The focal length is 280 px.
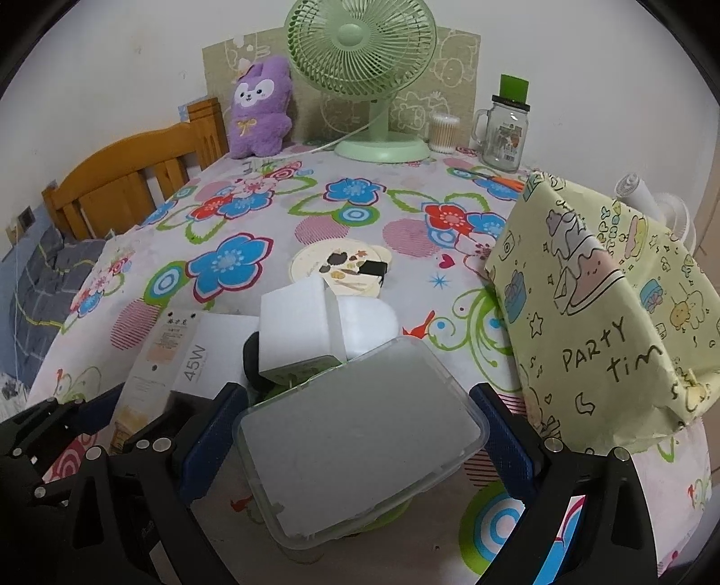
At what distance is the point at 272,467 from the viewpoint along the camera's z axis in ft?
0.265

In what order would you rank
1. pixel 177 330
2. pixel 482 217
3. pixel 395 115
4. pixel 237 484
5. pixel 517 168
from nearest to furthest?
pixel 237 484, pixel 177 330, pixel 482 217, pixel 517 168, pixel 395 115

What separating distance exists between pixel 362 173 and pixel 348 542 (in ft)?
1.341

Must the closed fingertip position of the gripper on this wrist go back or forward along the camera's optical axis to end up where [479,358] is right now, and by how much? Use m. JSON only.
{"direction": "forward", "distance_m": 0.033}

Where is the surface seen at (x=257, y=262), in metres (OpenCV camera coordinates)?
(-0.088, -0.040, 0.230)

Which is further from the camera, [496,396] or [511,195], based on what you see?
[511,195]

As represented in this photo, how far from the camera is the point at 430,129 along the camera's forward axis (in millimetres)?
444

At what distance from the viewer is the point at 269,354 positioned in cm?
12.3

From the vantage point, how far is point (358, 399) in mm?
97

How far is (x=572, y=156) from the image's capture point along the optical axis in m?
0.464

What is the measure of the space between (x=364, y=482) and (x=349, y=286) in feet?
0.456

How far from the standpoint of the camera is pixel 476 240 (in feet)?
0.819

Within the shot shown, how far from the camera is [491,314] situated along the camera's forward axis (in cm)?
18.7

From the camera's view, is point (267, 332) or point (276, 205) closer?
point (267, 332)

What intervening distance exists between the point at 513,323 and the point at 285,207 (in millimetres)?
264

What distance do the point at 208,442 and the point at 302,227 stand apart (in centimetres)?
23.0

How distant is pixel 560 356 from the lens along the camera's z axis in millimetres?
103

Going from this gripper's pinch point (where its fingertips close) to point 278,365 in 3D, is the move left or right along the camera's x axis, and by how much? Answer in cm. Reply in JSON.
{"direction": "left", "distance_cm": 3.6}

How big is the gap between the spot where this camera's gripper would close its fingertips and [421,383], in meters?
0.038

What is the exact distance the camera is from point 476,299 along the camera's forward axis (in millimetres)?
197

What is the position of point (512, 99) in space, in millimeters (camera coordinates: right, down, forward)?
(262, -356, 314)

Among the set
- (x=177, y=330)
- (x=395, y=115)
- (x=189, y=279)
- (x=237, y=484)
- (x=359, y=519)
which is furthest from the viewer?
(x=395, y=115)

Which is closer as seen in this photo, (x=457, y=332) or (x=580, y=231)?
(x=580, y=231)

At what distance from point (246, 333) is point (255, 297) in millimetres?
62

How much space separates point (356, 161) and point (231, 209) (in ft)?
0.719

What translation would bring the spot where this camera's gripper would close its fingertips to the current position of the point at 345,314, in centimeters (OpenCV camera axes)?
(-0.9, -3.3, 3.7)

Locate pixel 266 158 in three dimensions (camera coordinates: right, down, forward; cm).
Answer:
(-17.3, -28.4, 44.7)
